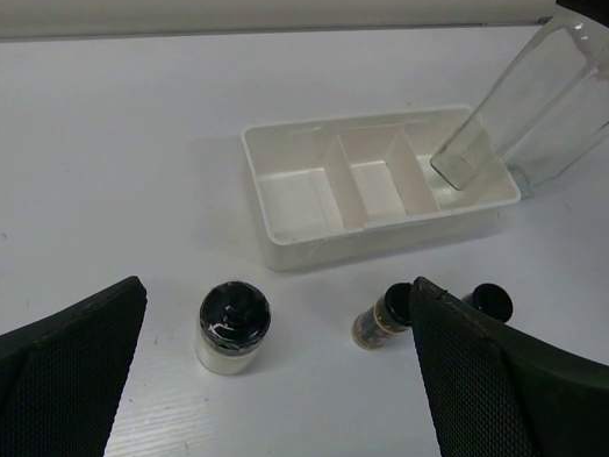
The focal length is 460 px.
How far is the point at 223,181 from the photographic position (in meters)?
0.548

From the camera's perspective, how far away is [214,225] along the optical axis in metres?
0.520

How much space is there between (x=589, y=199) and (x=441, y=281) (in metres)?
0.297

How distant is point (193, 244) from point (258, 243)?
7.3 cm

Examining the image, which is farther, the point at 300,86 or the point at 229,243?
the point at 300,86

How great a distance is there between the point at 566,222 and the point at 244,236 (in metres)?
0.447

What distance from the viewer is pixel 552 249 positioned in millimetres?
611

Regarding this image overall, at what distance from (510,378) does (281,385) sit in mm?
403

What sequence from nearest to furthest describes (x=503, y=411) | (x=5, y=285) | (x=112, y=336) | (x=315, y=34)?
1. (x=503, y=411)
2. (x=112, y=336)
3. (x=5, y=285)
4. (x=315, y=34)

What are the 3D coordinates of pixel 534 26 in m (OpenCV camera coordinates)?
(0.431, -0.380, 0.864)

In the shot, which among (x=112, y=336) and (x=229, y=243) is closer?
(x=112, y=336)

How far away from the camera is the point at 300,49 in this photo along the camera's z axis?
0.683 m

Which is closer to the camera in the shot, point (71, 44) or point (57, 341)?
point (57, 341)

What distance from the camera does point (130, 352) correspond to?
0.440 ft

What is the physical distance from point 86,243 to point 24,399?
435 mm

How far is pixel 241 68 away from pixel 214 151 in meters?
0.152

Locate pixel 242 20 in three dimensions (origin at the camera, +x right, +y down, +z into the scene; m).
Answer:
(-0.094, -0.313, 0.683)

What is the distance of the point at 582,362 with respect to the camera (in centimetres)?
8.2

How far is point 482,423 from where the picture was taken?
3.55 inches

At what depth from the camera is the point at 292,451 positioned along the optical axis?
0.429 m

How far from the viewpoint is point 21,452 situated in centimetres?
8.0

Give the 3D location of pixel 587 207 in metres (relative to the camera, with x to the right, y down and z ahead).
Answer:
(0.405, -0.030, 0.659)

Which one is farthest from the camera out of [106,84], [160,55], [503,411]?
[160,55]
